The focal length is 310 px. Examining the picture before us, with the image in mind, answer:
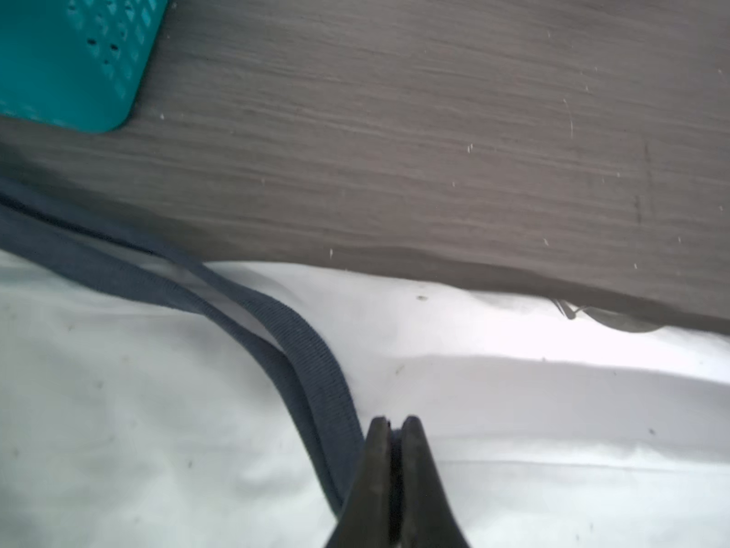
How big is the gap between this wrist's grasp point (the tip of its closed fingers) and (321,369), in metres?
0.07

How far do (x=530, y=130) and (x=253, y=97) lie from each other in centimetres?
18.3

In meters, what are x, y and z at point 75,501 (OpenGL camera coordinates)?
(-0.110, -0.082, -0.127)

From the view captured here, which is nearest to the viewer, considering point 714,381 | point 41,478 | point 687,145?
point 41,478

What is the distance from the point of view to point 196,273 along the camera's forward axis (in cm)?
15.6

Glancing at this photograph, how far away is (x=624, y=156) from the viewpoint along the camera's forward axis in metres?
0.21

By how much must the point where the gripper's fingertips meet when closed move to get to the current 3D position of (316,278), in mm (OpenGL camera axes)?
(-32, 46, -70)

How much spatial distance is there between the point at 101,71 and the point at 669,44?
402mm

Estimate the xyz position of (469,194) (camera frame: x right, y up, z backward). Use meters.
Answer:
(0.067, 0.048, -0.189)

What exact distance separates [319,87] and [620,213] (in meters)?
0.22

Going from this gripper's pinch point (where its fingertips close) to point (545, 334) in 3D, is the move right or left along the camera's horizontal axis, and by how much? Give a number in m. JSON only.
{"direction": "right", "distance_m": 0.098}

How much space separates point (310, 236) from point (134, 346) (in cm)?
9.3

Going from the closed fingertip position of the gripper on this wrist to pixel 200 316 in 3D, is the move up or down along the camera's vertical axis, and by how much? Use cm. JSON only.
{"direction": "up", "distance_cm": 2.9}

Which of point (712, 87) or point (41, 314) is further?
point (712, 87)

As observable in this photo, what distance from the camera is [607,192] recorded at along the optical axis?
20.1 centimetres

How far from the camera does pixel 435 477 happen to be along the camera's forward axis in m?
0.07

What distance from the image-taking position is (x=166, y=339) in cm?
15.0

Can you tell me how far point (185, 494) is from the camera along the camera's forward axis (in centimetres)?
13.2

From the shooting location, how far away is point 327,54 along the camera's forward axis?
19.9cm

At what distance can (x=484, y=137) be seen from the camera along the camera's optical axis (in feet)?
0.65

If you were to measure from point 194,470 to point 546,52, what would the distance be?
1.070 feet

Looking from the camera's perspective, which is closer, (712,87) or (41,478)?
(41,478)

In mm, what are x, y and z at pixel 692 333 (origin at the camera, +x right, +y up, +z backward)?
(209, -36, -182)

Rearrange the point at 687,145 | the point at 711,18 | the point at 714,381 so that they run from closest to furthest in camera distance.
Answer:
the point at 714,381
the point at 687,145
the point at 711,18

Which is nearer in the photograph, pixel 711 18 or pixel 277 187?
pixel 277 187

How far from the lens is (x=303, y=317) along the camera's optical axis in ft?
0.53

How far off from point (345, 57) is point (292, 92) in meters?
0.04
